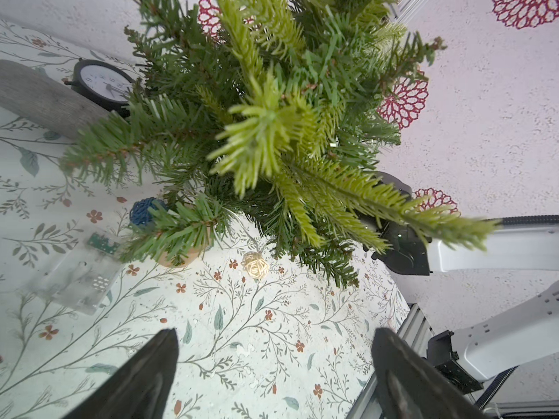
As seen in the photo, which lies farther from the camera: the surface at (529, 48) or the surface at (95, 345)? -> The surface at (529, 48).
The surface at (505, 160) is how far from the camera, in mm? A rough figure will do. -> 622 mm.
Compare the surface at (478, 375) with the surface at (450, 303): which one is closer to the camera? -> The surface at (478, 375).
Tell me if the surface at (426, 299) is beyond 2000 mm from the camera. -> No.
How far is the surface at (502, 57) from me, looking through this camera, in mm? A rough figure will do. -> 614 mm.
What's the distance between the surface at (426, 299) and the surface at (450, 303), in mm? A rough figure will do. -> 63 mm.
